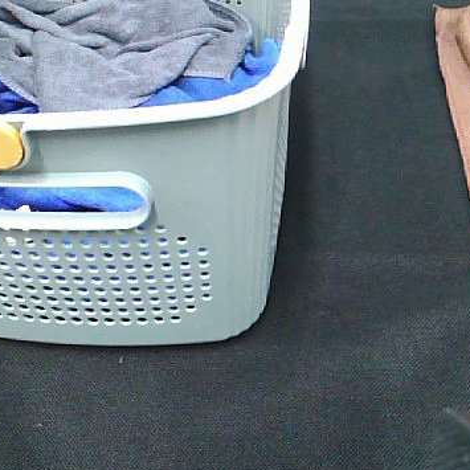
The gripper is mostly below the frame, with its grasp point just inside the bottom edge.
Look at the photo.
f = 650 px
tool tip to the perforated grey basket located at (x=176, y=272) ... 23.7 cm
